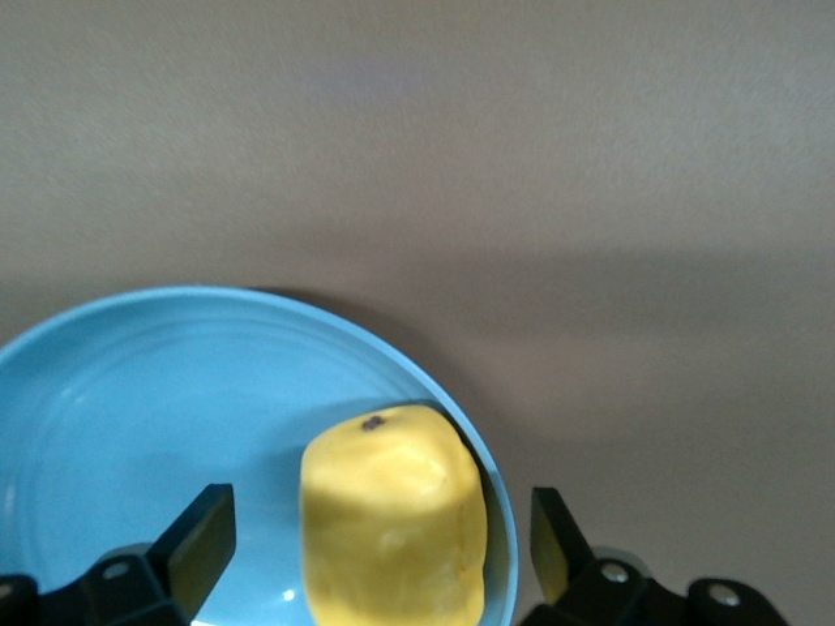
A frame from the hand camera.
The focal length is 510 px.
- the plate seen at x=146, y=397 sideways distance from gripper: Left 0.09 m
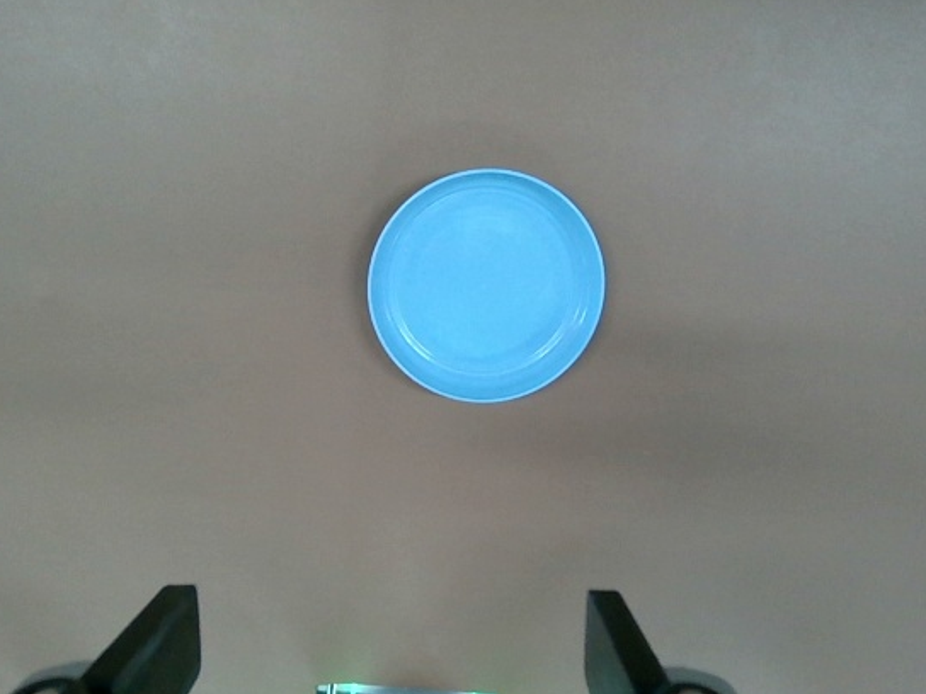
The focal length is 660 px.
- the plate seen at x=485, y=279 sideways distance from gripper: Right 0.05 m
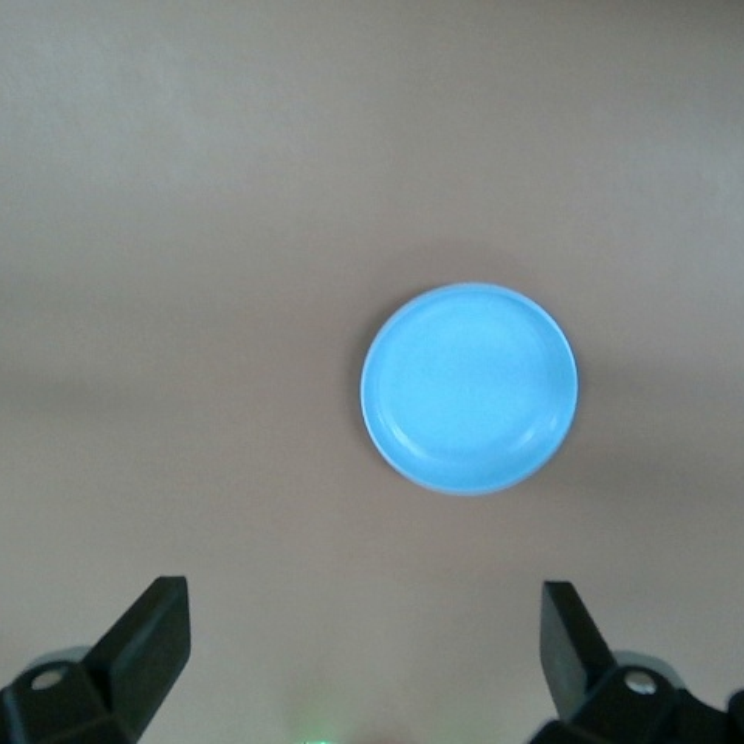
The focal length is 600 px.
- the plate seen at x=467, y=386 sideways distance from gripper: Right 0.07 m
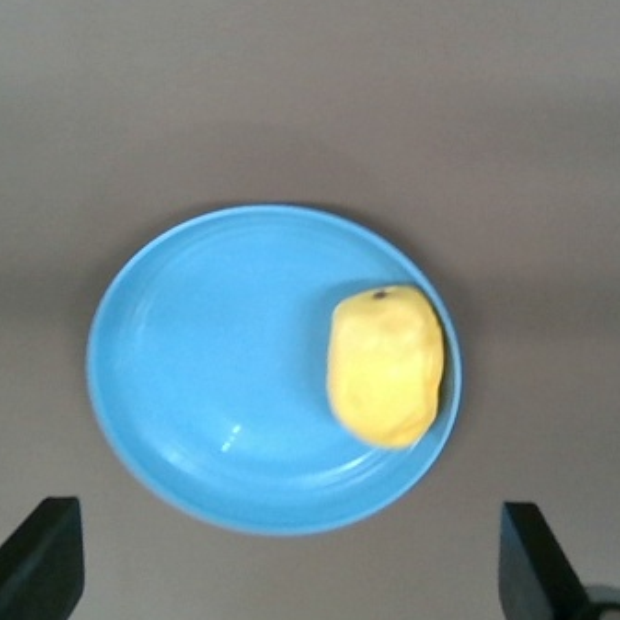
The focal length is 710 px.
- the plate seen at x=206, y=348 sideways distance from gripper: Left 0.06 m
